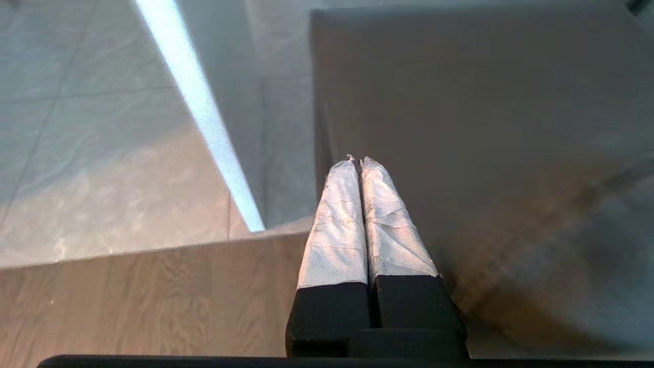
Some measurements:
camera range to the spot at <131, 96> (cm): 114.3
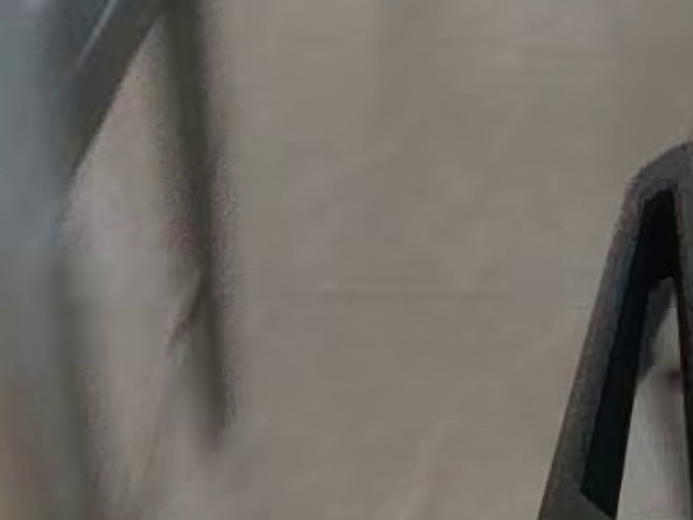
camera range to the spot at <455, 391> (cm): 121.1
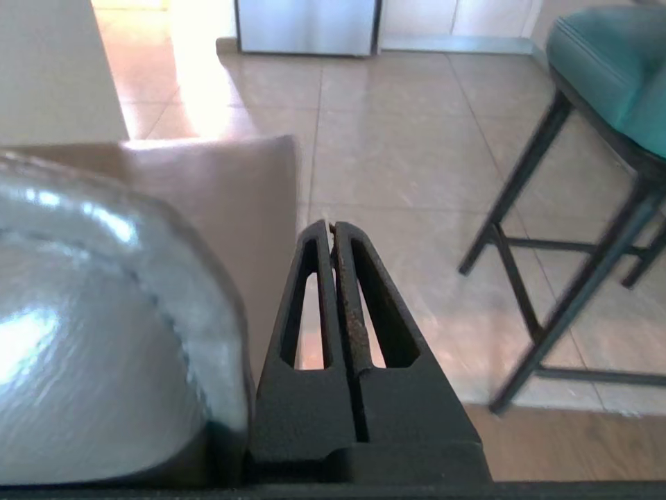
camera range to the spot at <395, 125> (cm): 171.1
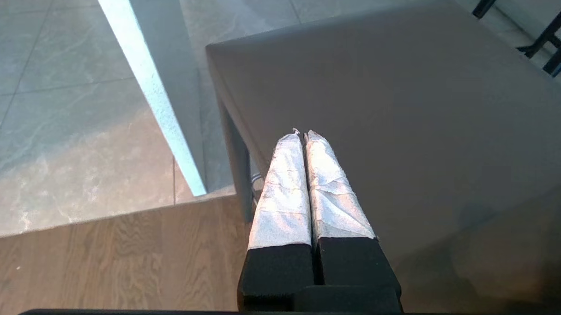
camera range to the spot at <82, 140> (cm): 102.2
